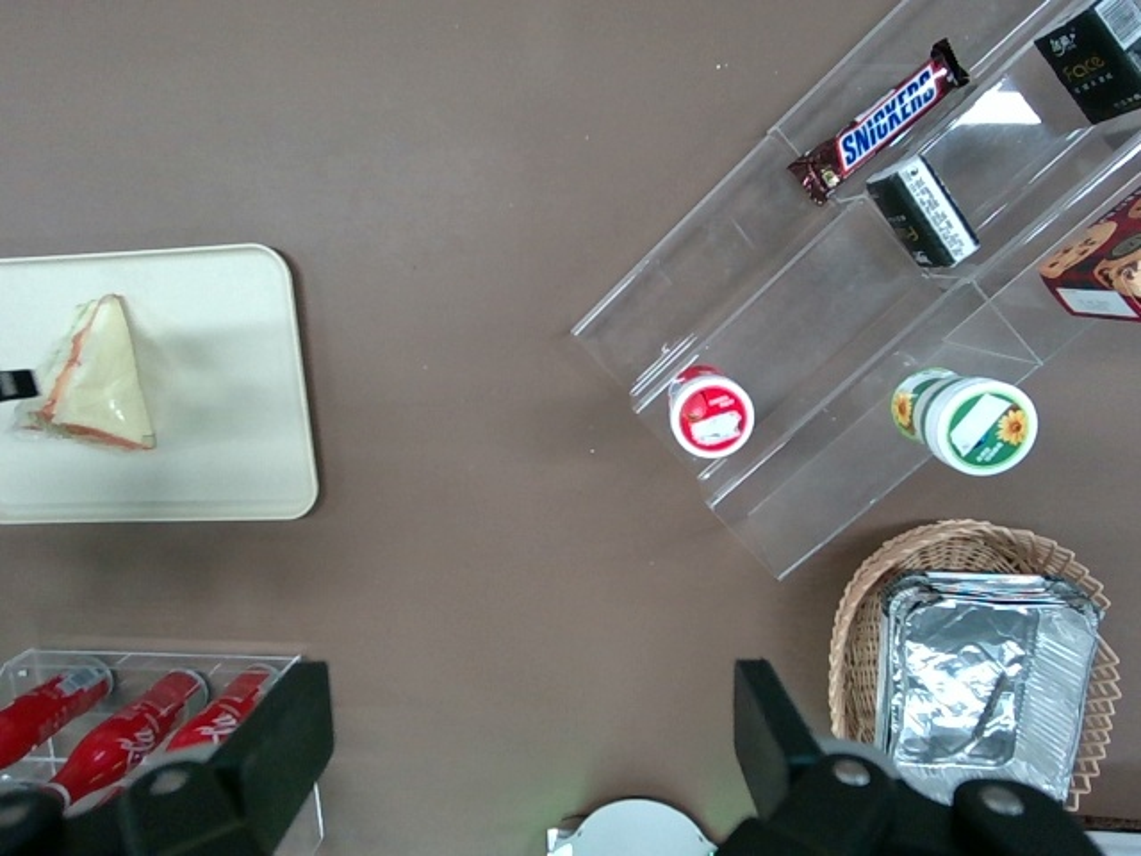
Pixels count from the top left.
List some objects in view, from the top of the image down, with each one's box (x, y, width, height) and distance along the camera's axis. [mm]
- clear plastic shelf: [574, 0, 567, 576]; 582 mm
- snickers chocolate bar: [788, 39, 182, 164]; 491 mm
- small black box: [866, 155, 113, 113]; 413 mm
- white rectangular tray: [0, 244, 317, 280]; 618 mm
- clear plastic bin: [706, 285, 333, 291]; 609 mm
- white plastic cup: [669, 366, 85, 92]; 420 mm
- white plastic cup: [891, 369, 147, 107]; 367 mm
- wicker basket: [829, 521, 292, 290]; 599 mm

